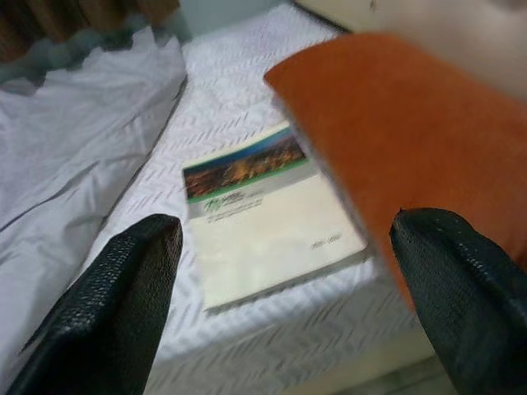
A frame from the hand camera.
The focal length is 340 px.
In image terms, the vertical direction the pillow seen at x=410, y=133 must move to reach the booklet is down.
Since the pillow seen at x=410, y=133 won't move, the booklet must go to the right in the image to meet it.
